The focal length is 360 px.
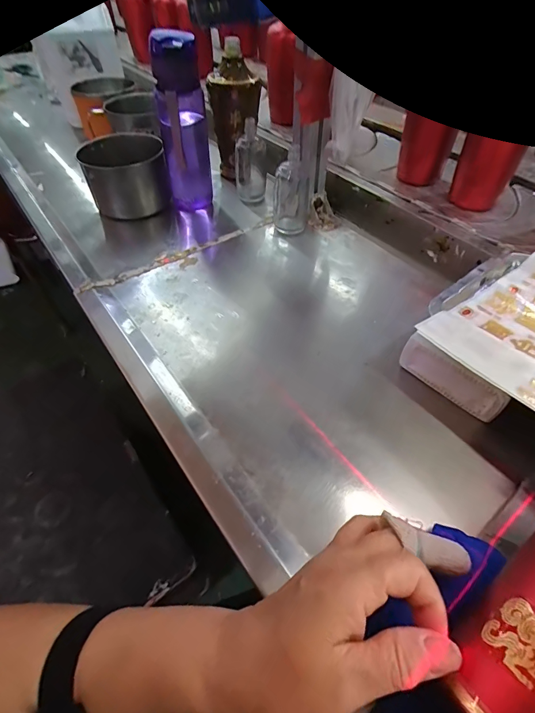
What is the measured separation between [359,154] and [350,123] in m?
0.31

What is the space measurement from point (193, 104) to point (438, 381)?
1.631ft

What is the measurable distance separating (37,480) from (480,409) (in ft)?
2.42

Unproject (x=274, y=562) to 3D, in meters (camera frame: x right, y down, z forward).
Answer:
(0.005, 0.155, 0.274)

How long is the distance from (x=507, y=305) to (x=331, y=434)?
246 millimetres

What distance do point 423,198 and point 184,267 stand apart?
0.40 meters

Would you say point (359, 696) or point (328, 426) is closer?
point (359, 696)

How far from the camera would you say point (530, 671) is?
0.16 m

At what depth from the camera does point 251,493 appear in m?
0.32

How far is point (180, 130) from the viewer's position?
1.695ft

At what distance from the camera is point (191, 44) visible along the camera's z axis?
0.49 m

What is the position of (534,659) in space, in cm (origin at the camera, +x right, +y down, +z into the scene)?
(11.9, 13.5, 16.2)

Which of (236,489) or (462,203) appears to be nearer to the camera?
(236,489)

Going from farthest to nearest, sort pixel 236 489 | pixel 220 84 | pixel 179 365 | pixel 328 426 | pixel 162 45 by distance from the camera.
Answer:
pixel 220 84 → pixel 162 45 → pixel 179 365 → pixel 328 426 → pixel 236 489

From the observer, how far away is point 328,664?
0.17 metres

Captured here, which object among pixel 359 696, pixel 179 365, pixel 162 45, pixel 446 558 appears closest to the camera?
pixel 359 696

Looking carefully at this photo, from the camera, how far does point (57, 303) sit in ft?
3.69

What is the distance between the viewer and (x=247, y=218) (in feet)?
2.09

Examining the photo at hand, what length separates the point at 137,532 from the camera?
2.109ft

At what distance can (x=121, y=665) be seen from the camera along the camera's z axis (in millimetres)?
199

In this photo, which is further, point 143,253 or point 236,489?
point 143,253

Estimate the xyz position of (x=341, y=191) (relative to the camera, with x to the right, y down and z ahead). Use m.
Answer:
(0.130, -0.287, 0.633)

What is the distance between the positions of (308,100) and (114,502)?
0.70 meters
